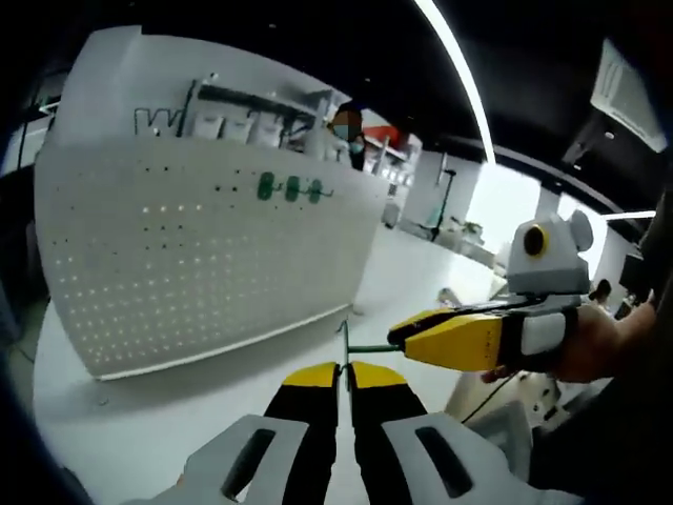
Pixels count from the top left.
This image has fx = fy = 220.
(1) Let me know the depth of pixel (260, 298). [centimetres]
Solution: 40.1 cm.
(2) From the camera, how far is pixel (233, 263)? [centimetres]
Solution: 33.1 cm.
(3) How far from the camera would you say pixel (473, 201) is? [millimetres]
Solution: 4601 mm.
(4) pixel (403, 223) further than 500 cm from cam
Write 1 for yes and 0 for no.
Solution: 0
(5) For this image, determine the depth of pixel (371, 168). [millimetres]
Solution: 3554 mm.
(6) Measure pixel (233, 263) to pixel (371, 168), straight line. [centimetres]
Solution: 362.8 cm.
